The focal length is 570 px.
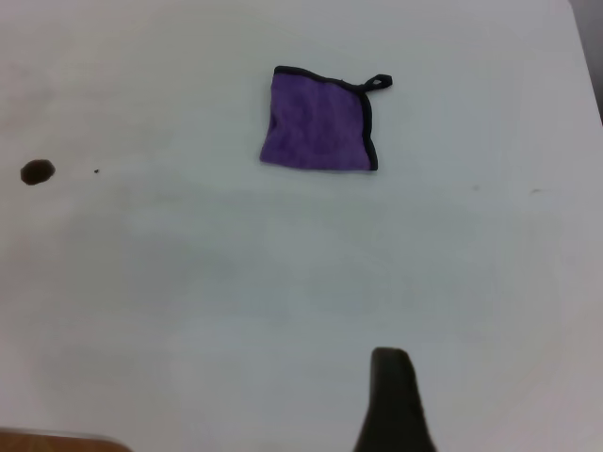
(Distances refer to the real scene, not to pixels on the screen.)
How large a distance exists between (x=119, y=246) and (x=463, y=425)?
329 millimetres

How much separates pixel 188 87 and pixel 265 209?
0.17 m

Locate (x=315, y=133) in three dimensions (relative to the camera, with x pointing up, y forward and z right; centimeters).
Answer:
(9.8, 57.7, 1.9)

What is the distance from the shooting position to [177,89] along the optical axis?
613 mm

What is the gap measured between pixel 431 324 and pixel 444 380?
4.9 cm

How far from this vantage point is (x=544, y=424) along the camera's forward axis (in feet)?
1.50

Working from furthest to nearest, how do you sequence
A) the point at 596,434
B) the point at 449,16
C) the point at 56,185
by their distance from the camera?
the point at 449,16 → the point at 56,185 → the point at 596,434

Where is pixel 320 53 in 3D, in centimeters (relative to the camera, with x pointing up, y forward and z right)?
(20.0, 64.7, 2.7)

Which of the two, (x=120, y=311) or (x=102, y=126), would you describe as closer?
(x=120, y=311)

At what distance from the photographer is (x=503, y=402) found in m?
0.47

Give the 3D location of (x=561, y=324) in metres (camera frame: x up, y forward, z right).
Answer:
(-0.081, 0.499, 0.228)

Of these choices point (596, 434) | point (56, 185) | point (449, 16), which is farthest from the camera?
point (449, 16)

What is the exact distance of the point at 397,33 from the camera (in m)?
0.67

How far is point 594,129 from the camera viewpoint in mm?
607

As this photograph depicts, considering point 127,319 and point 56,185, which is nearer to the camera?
point 127,319

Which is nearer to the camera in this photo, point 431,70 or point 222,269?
point 222,269

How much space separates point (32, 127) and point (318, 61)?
308mm

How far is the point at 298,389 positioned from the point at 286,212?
0.548 feet

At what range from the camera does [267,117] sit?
0.60m

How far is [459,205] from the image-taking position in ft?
1.82

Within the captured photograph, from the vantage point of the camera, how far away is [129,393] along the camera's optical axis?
18.03 inches

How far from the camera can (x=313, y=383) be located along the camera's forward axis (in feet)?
1.53

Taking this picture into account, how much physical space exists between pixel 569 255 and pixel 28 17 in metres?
0.63
